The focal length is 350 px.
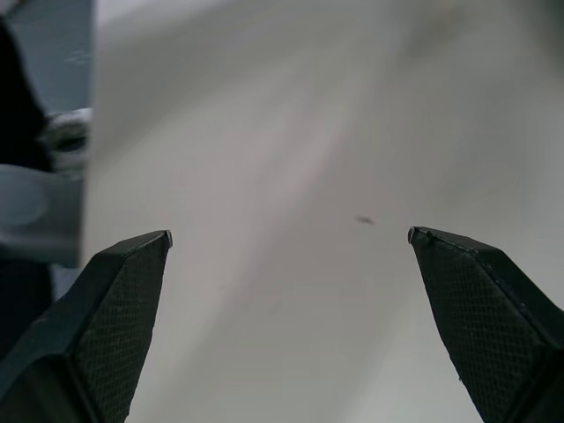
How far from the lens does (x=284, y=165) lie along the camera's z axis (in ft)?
0.683

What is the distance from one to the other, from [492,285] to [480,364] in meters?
0.017

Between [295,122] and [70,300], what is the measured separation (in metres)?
0.181

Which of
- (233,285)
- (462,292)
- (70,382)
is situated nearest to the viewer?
(70,382)

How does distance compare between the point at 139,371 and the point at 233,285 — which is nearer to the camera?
the point at 139,371

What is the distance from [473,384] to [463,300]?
0.017 meters

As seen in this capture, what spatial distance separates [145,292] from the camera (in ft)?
0.270

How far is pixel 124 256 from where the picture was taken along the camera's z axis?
7.3 cm

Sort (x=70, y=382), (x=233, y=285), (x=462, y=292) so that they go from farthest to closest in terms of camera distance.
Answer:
1. (x=233, y=285)
2. (x=462, y=292)
3. (x=70, y=382)

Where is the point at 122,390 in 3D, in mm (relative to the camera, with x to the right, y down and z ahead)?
(-31, 36, 68)

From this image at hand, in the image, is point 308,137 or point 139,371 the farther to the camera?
point 308,137

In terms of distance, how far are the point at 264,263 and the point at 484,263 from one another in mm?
117

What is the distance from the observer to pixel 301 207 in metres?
0.194

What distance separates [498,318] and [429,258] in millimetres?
29

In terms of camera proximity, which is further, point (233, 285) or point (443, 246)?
point (233, 285)

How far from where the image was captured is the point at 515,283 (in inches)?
2.59

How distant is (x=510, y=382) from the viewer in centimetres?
6.2

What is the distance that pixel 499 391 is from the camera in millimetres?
65

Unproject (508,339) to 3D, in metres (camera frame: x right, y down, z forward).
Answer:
(0.042, 0.023, 0.063)

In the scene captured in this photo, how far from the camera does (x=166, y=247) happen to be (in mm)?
101

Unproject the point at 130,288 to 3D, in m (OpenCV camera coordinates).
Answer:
(-0.031, 0.016, 0.073)

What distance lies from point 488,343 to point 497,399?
0.010m

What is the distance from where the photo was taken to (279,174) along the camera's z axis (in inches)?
8.09
